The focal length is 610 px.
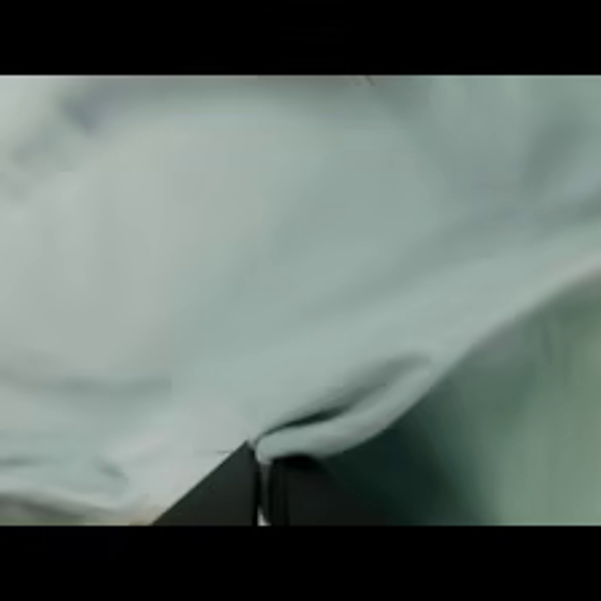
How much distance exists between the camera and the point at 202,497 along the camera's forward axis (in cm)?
14.5

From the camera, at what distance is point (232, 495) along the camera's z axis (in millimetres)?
147

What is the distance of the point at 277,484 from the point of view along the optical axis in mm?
173

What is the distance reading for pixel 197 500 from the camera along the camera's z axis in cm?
14.4

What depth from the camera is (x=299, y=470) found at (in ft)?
0.537

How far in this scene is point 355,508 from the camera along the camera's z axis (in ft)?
0.459
